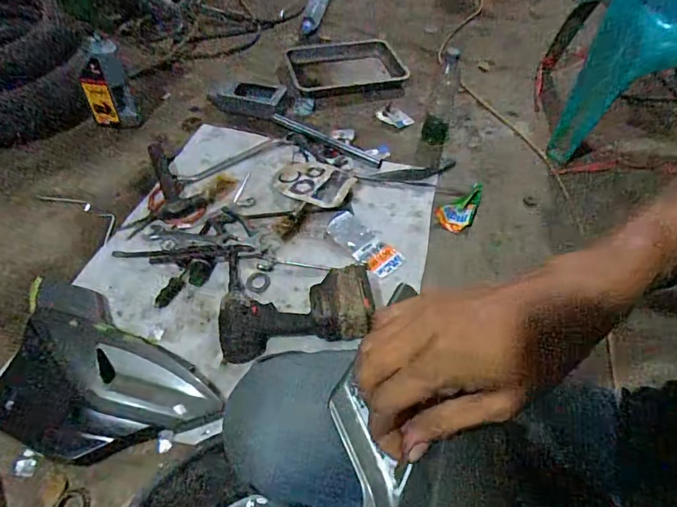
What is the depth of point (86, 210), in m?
0.957
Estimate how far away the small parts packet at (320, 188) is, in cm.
102.8
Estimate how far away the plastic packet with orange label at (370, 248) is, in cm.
92.5
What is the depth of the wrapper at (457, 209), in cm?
98.1
